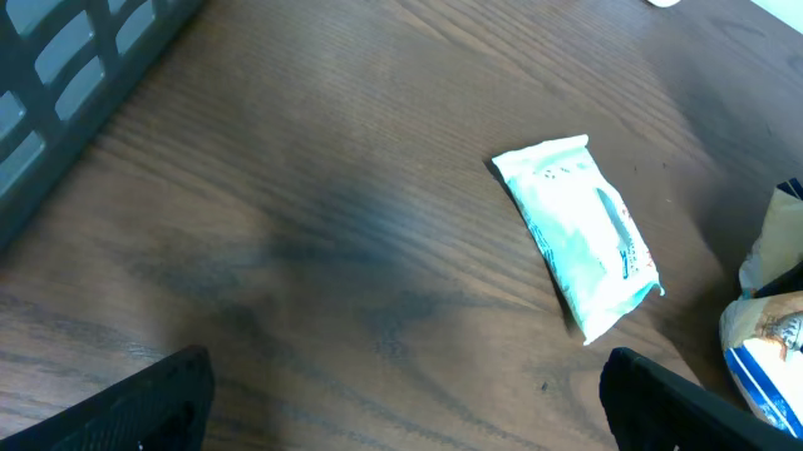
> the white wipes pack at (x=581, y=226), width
~60mm.
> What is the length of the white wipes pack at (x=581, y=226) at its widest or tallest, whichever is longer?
~119mm.
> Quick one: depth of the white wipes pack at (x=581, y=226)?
~244mm.
